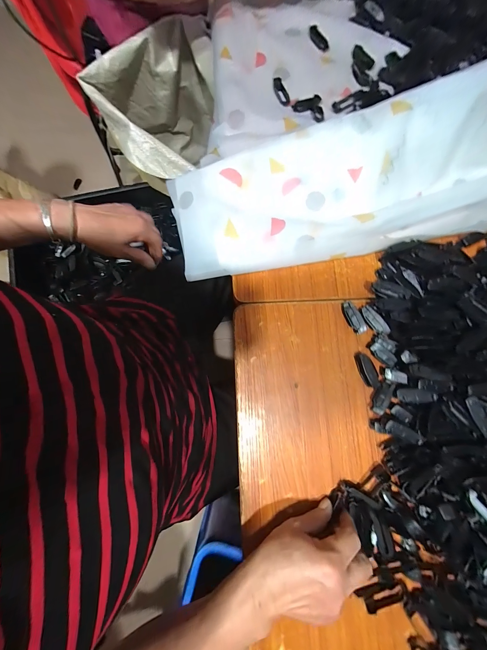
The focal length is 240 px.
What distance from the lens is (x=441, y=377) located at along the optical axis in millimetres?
293

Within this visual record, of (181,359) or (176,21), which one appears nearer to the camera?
(181,359)

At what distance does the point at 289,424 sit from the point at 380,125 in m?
0.443

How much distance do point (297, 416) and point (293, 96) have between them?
1.785ft

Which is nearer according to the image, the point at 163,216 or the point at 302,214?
the point at 302,214

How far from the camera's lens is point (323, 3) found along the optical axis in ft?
1.542

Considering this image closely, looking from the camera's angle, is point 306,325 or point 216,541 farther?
point 216,541

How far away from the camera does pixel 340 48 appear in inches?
17.48

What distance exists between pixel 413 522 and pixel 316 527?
114 millimetres

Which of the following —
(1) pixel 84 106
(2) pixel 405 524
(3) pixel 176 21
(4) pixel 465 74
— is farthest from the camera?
(1) pixel 84 106

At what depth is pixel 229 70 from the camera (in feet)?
1.413

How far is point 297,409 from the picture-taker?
332 millimetres

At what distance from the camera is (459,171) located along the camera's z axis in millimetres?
377

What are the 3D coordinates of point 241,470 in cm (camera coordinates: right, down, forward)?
(-0.3, 19.3, 31.9)

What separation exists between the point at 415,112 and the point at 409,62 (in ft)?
0.669

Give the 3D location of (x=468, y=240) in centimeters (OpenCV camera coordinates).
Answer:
(35.0, -13.1, 37.3)

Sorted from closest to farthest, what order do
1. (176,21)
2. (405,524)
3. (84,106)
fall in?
(405,524)
(176,21)
(84,106)

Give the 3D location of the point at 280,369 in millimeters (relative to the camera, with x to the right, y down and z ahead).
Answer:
(54, 64, 344)

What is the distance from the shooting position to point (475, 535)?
0.289 meters

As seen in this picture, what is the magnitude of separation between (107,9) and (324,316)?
2.725ft

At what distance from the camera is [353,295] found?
1.203ft

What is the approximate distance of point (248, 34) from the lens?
0.458 metres

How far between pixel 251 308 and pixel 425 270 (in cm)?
25.5
